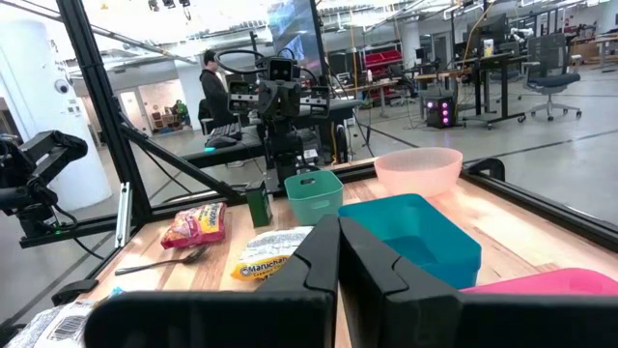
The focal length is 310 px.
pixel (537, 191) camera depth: 2.5 m.
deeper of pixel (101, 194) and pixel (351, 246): Pixel (101, 194).
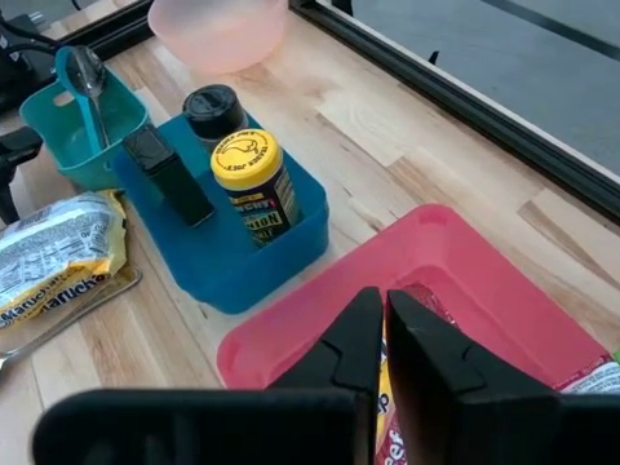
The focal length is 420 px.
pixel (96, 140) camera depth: 0.5 m.
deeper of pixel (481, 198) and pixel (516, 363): Pixel (481, 198).
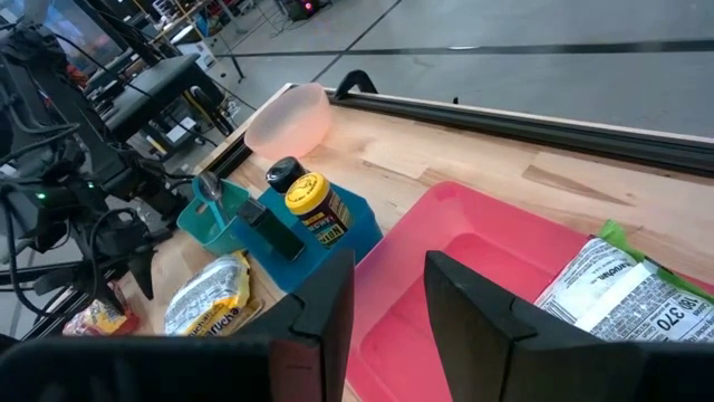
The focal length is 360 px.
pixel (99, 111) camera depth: 1.2 m.
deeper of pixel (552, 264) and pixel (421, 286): Pixel (421, 286).
